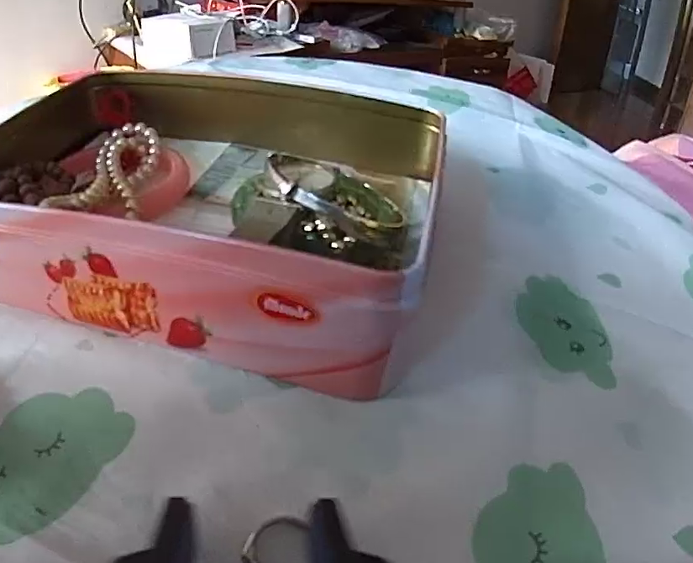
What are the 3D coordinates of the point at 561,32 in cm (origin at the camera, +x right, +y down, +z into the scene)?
(134.4, -153.5, 266.6)

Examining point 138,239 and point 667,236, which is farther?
point 667,236

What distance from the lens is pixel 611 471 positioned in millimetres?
144

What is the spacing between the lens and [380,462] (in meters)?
0.14

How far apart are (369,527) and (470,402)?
57 millimetres

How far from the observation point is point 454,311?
0.19 m

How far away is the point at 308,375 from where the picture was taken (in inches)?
5.99

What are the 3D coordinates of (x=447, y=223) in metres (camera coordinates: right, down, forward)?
(0.048, -0.028, 0.244)

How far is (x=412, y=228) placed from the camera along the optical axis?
22.7 cm

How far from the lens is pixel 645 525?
0.13 metres

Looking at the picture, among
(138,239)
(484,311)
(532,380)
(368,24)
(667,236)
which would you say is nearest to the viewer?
(138,239)

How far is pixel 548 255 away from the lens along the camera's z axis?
23.8 cm

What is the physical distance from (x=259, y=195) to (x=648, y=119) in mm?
4117

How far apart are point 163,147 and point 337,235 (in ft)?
0.40

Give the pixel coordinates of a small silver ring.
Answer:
(275,550)

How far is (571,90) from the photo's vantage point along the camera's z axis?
316.6 centimetres

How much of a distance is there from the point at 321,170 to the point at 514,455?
129 millimetres

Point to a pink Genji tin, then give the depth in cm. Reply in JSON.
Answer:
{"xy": [176, 307], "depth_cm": 14.8}

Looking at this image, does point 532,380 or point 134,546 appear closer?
point 134,546
